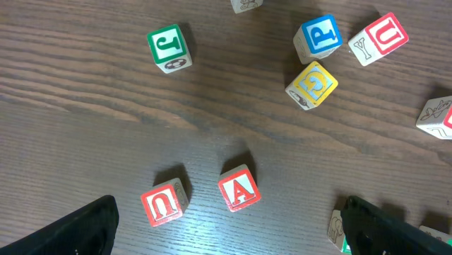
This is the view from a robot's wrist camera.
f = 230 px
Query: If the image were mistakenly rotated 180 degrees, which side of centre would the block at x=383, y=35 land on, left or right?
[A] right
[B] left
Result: [B] left
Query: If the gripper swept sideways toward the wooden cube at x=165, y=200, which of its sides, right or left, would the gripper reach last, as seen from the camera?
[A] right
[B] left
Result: [B] left
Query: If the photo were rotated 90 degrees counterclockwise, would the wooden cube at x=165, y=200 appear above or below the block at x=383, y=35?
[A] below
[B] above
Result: [A] below
